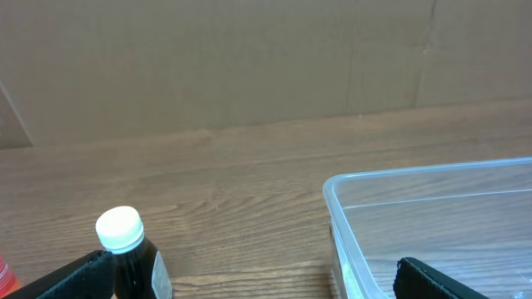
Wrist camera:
If a hand at the photo's centre reaches for the container at [443, 207], does it go left or right?
A: right
B: left
-> A
For the part of the container at [443, 207] to be deleted by the crop, which half of the frame should be trimmed off, right or left?
A: right
B: left
-> A
Is the white cap at [119, 223] inside a full-height crop that spans from the image's left edge to the gripper?
A: no
B: yes
-> B
